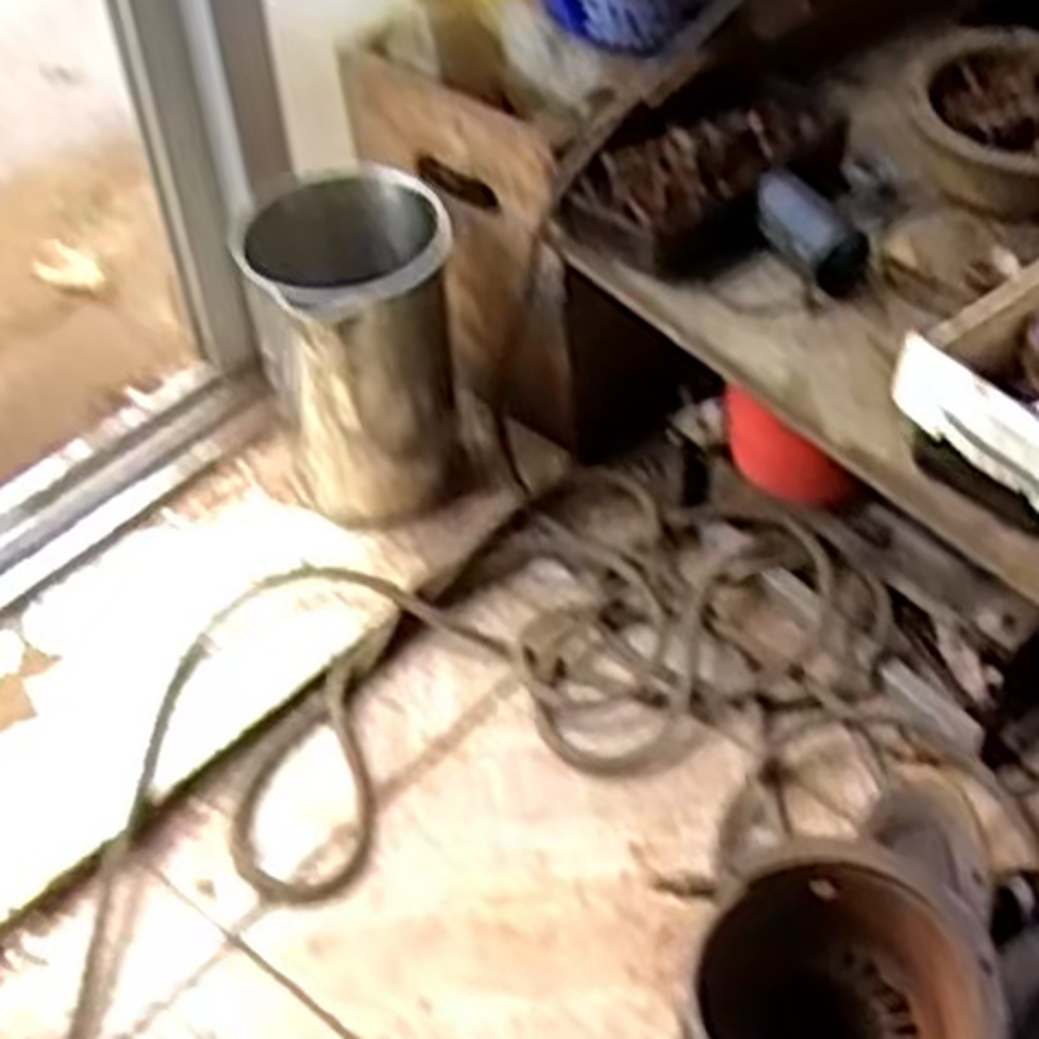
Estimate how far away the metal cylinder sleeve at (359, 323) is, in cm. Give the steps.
Edges: (322, 171), (422, 515)
True span ≈ 24.2 cm
Span in pixels = √((422 - 322)² + (515 - 171)²) = 358 px
Focal length ≈ 1520 px
Depth = focal length · true span / span in pixels = 1520 · 24.2 / 358 = 102.7 cm
